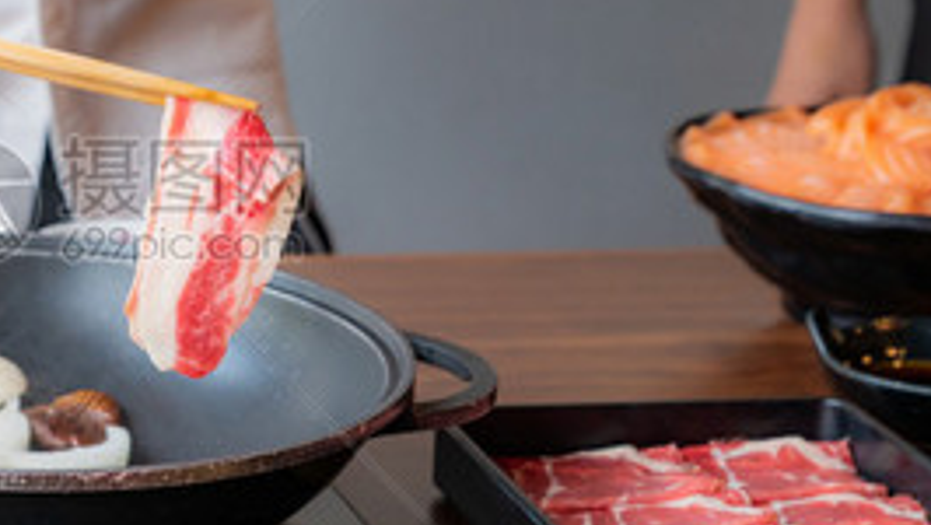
measured depth of the slice of raw beef on chopsticks - 117 cm
the small black bowl at pixel (880, 246) depth - 138 cm
distance from pixel (176, 5) to the black wok pan at pixel (43, 320) - 34 cm
est. distance the small black bowl at pixel (880, 246) to the slice of raw beef on chopsticks at pixel (208, 232) - 37 cm
direct distance pixel (897, 215)–pixel (880, 477) - 17 cm
the black wok pan distance to camera - 127 cm
shallower of pixel (40, 320) and pixel (176, 5) - pixel (40, 320)
pixel (897, 215) z-depth - 136 cm
